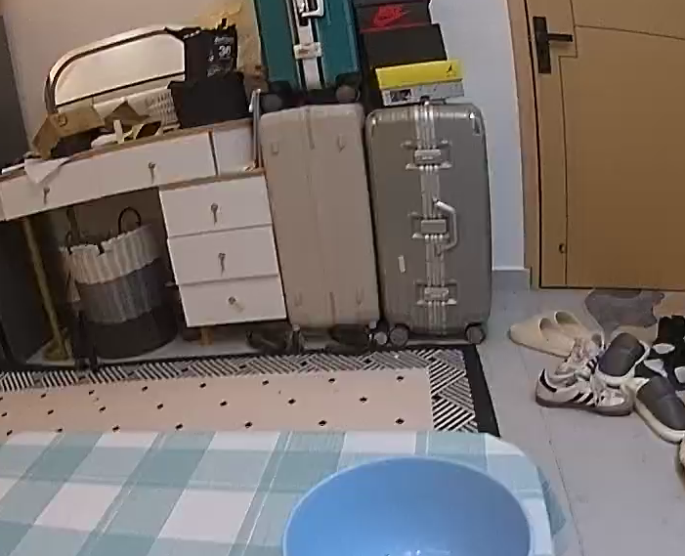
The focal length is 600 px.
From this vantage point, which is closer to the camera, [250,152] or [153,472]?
[153,472]

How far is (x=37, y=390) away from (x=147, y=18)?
4.974ft

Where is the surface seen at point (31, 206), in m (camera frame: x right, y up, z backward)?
(-1.101, 0.316, -1.972)

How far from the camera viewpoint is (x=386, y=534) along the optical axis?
1.482 feet

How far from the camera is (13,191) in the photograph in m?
1.957

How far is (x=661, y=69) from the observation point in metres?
2.094

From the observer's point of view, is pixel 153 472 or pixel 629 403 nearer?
pixel 153 472

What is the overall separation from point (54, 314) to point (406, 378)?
1437 millimetres

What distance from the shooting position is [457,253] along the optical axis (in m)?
1.903

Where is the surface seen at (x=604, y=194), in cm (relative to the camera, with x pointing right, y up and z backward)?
(107.1, 39.6, -230.7)

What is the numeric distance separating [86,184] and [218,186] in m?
0.472

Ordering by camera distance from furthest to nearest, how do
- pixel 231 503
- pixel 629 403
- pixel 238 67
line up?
pixel 238 67 → pixel 629 403 → pixel 231 503

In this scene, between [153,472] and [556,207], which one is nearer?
[153,472]

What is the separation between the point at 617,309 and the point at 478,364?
2.528 ft

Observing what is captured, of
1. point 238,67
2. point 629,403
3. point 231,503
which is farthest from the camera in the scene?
point 238,67

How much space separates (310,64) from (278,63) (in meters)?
0.101

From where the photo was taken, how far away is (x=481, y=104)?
7.330ft

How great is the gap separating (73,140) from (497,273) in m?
1.726

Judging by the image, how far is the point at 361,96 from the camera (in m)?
1.910

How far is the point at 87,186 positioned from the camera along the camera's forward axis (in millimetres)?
1940

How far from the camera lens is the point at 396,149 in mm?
1815

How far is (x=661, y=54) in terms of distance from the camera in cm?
207.0

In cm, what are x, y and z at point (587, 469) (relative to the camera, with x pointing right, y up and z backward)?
(59.3, -41.8, -128.7)
